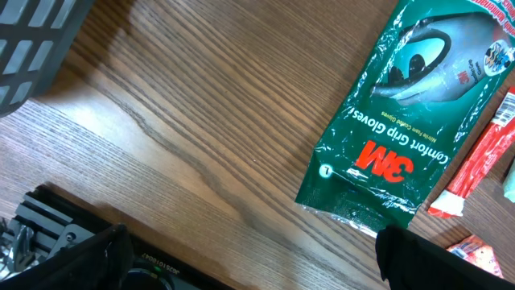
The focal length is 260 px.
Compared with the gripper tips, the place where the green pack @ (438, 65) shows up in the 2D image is higher.
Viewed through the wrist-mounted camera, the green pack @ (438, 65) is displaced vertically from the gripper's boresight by 1.3 inches up.
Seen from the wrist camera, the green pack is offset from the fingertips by 6.5 inches to the right.
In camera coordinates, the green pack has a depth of 9.3 inches.
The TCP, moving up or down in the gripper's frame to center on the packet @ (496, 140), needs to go 1.6 inches down.
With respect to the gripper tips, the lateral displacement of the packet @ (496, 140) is 9.8 inches to the right.
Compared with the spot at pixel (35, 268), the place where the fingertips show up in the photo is higher.
